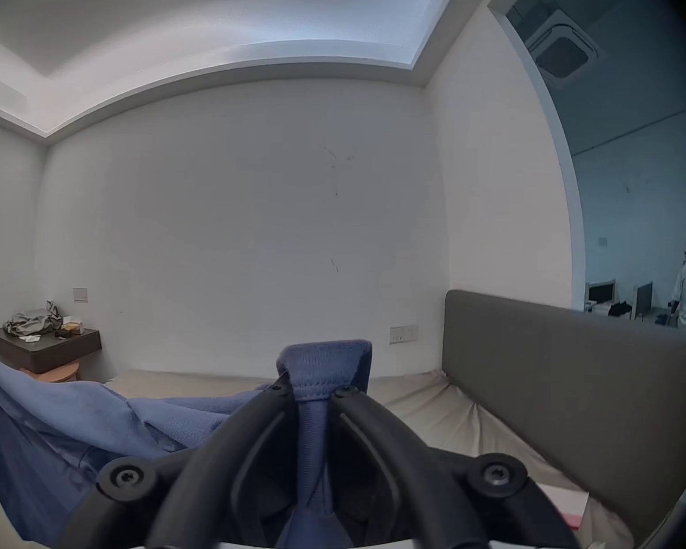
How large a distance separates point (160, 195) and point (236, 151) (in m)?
0.543

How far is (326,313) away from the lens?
134.8cm

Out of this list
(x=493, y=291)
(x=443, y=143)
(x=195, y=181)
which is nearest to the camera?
(x=493, y=291)

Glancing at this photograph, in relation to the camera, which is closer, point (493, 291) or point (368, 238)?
point (493, 291)

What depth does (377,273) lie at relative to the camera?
1.380m

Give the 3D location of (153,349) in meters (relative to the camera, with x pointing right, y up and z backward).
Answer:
(-1.155, -0.480, -1.206)

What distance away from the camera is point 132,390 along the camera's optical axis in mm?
928

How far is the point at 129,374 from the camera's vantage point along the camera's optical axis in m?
1.084

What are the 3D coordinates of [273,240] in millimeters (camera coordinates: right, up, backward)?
(-369, 184, -1300)

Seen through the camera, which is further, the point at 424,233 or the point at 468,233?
the point at 424,233

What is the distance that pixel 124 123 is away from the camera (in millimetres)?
1101

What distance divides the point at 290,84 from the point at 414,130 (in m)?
0.840

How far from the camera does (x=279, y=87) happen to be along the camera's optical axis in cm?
126.9

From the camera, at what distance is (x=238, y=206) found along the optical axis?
4.154ft

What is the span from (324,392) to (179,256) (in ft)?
4.804

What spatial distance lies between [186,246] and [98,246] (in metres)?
0.754

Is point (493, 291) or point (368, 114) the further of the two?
point (368, 114)

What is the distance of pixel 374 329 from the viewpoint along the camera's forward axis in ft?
4.551

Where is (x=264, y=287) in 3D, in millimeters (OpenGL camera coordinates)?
(-420, -73, -1299)

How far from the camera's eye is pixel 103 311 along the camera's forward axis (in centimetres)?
114.1

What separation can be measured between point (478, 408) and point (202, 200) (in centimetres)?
179.0

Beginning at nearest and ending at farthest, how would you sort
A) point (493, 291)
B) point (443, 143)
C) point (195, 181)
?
point (493, 291) → point (195, 181) → point (443, 143)

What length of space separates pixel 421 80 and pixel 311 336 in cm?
180.9
